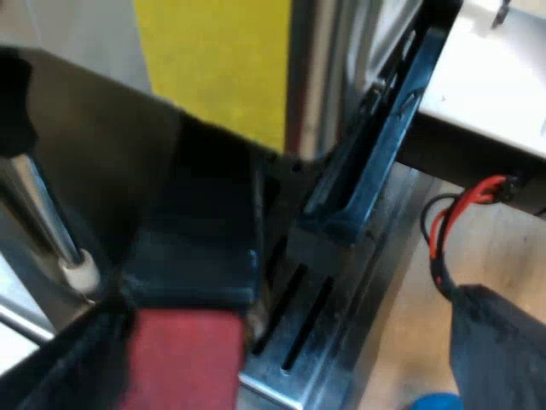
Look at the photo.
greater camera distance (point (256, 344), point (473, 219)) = point (473, 219)
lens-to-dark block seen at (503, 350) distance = 95 mm
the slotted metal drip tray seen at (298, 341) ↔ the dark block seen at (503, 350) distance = 153 mm
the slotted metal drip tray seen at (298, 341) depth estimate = 241 mm
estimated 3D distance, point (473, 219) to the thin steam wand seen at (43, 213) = 281 mm
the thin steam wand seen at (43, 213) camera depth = 186 mm
